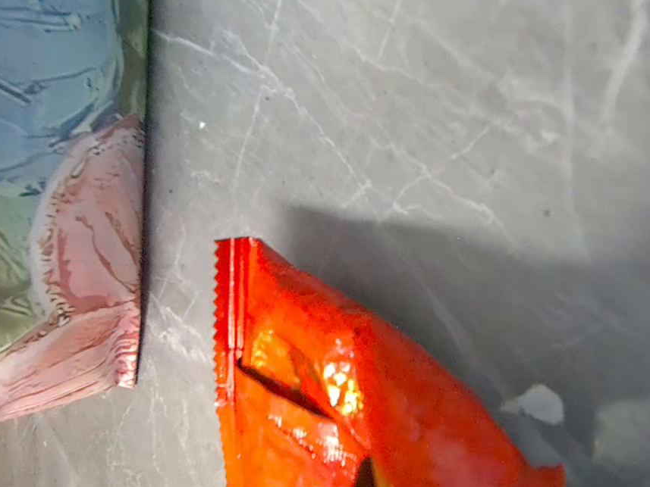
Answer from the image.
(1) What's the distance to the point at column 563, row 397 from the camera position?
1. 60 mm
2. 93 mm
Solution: 2
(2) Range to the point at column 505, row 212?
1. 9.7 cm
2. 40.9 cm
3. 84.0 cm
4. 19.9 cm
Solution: 1
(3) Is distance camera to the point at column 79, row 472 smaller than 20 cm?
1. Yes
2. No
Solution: 2
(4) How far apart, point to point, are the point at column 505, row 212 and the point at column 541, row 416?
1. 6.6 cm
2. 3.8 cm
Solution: 2
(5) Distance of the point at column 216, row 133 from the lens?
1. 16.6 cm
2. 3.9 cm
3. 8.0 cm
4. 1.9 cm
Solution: 1
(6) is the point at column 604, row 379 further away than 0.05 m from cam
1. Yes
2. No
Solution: 1
